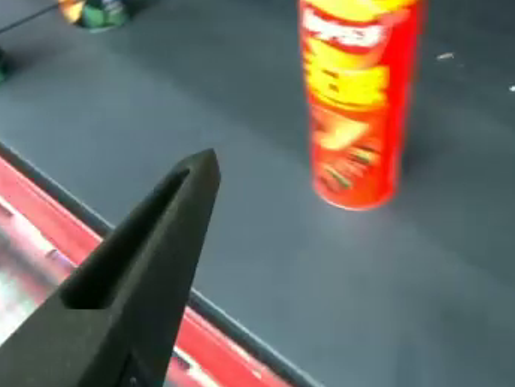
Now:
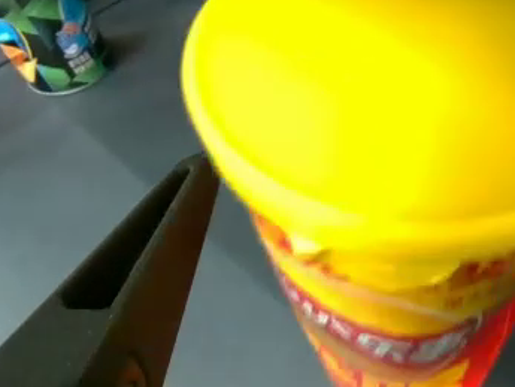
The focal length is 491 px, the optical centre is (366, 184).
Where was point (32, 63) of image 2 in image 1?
[80, 4]
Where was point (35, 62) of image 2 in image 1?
[83, 3]
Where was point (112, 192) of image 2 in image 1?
[148, 87]
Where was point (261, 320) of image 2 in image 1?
[262, 151]
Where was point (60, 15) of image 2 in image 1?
out of view
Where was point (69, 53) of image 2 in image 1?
out of view
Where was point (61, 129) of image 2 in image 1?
[101, 52]
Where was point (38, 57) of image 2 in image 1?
out of view
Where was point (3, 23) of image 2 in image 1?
out of view
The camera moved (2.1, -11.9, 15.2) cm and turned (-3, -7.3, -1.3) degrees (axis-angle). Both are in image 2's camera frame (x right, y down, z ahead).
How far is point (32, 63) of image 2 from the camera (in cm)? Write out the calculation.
Same point in image 1: (80, 4)
Lens distortion: small
With the camera's turn undone = (80, 4) rotated by (3, 7.3, 1.3) degrees = (158, -19)
Parallax in x = 158 - 32 = 126 px
Pixels from centre = 158 - 366 = -208 px
Depth = (focal length · move right - pixels from centre · move ahead) / parallax = (491 · 2.1 - (-208) · 15.2) / 126 = (1031.1 - (-3161.6)) / 126 = 4192.7 / 126 = 33.3 cm
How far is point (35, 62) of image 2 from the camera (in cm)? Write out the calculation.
Same point in image 1: (83, 3)
Lens distortion: small
With the camera's turn undone = (83, 3) rotated by (3, 7.3, 1.3) degrees = (160, -20)
Parallax in x = 160 - 35 = 125 px
Pixels from centre = 160 - 366 = -206 px
Depth = (focal length · move right - pixels from centre · move ahead) / parallax = (491 · 2.1 - (-206) · 15.2) / 125 = (1031.1 - (-3131.2)) / 125 = 4162.3 / 125 = 33.3 cm
